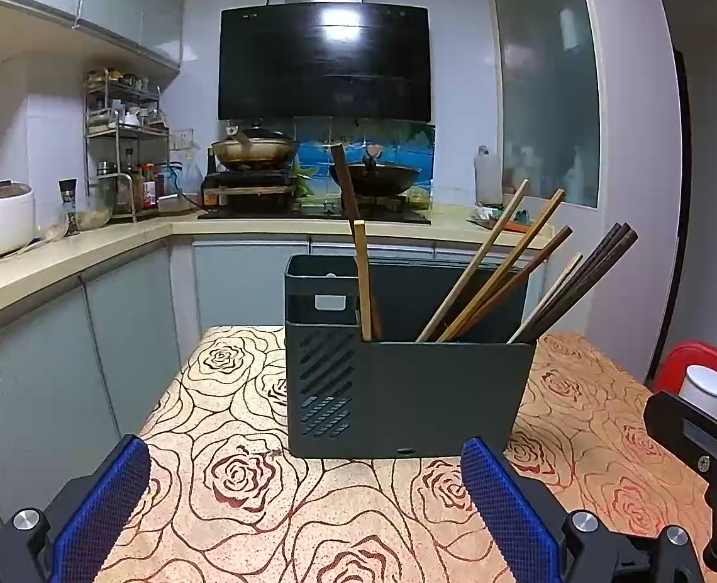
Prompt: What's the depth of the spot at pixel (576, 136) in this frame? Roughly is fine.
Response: approx. 0.94 m

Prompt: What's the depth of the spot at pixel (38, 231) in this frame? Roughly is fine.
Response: approx. 0.85 m

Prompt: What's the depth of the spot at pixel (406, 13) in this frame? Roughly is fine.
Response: approx. 1.28 m

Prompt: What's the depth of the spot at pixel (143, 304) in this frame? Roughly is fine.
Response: approx. 0.95 m

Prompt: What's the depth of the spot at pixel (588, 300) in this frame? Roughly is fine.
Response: approx. 0.91 m

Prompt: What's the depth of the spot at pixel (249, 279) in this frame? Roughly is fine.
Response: approx. 1.14 m

